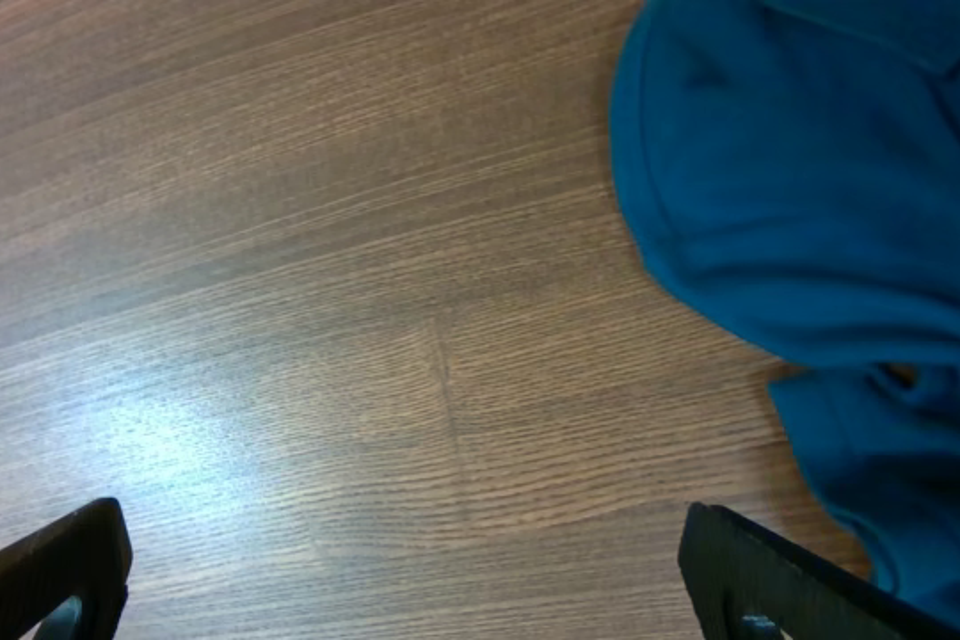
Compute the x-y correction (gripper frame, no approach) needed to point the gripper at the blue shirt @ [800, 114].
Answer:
0.152 metres right and 0.050 metres up
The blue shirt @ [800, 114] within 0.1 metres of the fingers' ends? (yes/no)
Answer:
No
